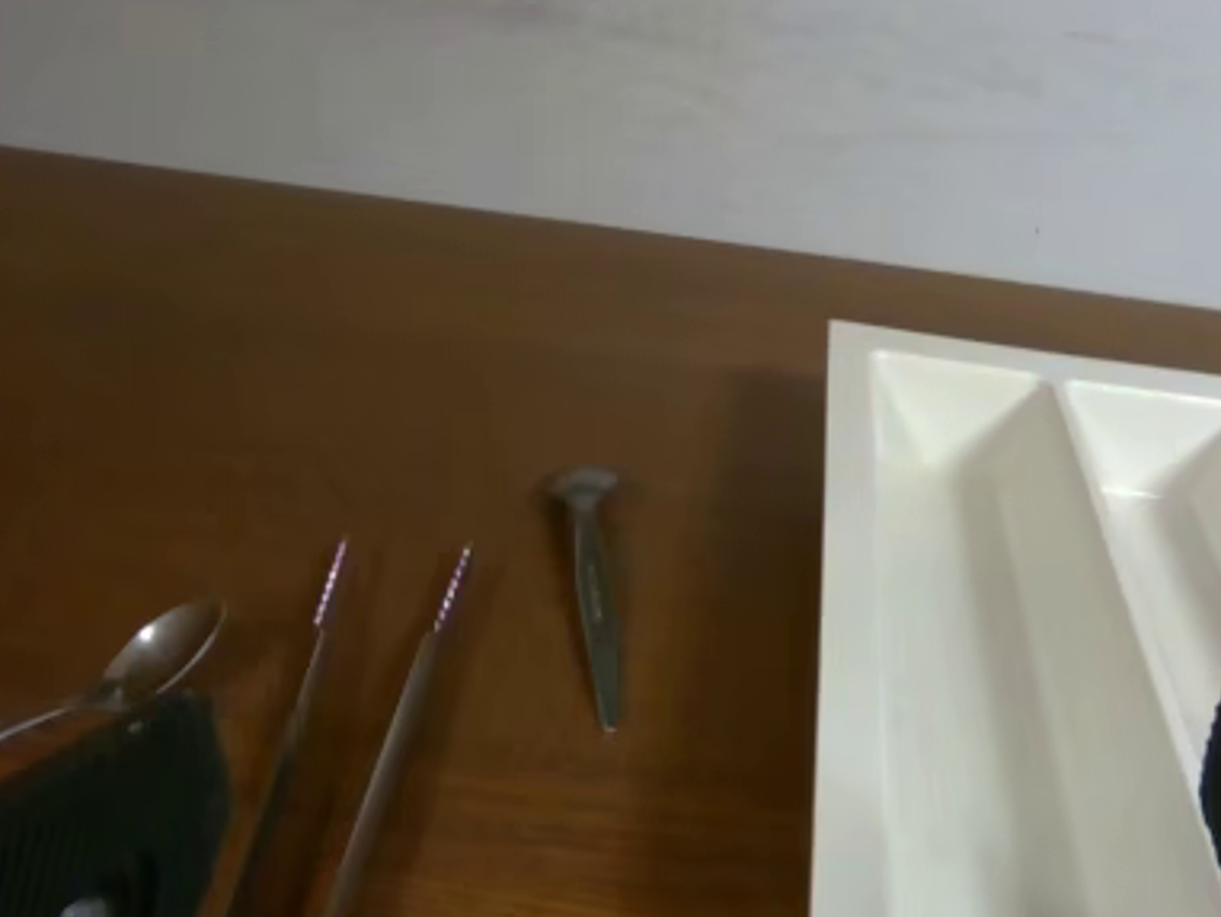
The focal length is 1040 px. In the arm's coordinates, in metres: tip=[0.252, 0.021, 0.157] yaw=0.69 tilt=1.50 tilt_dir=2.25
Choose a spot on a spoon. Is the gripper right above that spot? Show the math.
Spoon: at (161, 650)
Going straight down, the gripper lands: below the picture
Error right in the picture ≈ -0.149 m
Error up in the picture ≈ 0.158 m
Picture right, in the arm's axes = (cos(yaw), sin(yaw)) = (cos(0.69), sin(0.69)) = (0.771, 0.637)
Picture up, in the arm's axes = (-sin(yaw), cos(yaw)) = (-0.637, 0.771)
Move = error right · picture right + error up · picture up = -0.149 · (0.771, 0.637) + 0.158 · (-0.637, 0.771) = (-0.216, 0.027) m
New position = tip + move = (0.252, 0.021) + (-0.216, 0.027) = (0.036, 0.048) m
Length of the move = √((-0.216)² + 0.027²) = 0.218 m
Lined up (within 0.02 m)? 0.218 ≥ 0.02, so no
